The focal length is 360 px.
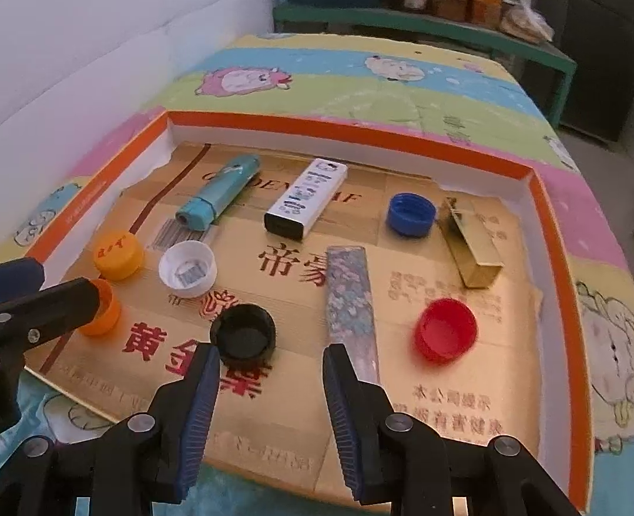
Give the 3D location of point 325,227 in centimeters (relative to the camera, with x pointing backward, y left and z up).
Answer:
(-21.5, -0.5, 1.8)

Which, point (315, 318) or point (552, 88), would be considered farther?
point (552, 88)

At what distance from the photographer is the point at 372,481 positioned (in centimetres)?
6.6

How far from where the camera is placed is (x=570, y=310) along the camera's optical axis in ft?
0.508

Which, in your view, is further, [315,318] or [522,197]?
[522,197]

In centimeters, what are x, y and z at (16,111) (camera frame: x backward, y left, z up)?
(-20.7, 24.6, 12.5)

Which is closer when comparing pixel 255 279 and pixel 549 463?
pixel 549 463

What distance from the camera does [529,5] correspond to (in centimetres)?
65.5

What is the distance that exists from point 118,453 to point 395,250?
17.5 centimetres

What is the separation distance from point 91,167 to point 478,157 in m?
0.322

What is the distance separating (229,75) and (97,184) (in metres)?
0.284

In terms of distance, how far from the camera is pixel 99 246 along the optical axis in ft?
0.612

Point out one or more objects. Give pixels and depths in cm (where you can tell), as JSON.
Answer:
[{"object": "orange cap", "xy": [104, 311]}, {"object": "black cap", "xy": [242, 333], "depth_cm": 16.6}]

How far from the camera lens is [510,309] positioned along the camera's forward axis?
184 millimetres

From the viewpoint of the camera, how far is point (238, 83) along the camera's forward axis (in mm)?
398

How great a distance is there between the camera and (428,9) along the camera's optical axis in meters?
0.760

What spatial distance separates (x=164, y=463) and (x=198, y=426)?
0.019 m

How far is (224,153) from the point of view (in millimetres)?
279
